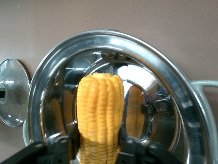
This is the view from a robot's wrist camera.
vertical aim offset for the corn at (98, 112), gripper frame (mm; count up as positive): 35
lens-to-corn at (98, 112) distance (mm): 125
